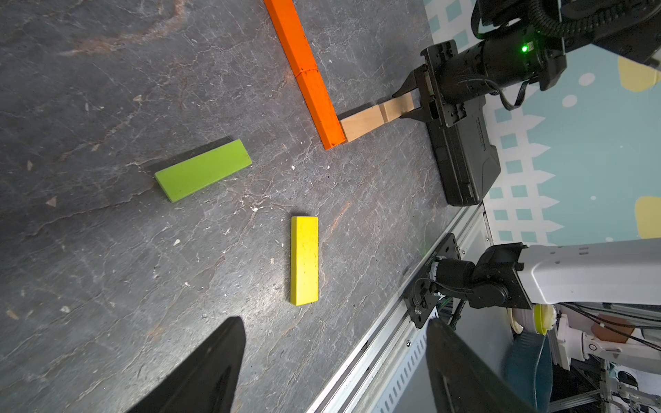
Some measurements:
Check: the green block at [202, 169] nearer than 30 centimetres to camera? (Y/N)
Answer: Y
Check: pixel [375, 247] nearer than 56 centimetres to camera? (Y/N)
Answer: Y
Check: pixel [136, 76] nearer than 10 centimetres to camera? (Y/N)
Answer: N
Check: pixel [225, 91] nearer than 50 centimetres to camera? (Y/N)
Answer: Y
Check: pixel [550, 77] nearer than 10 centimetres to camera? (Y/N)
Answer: N
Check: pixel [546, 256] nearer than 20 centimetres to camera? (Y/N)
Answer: N
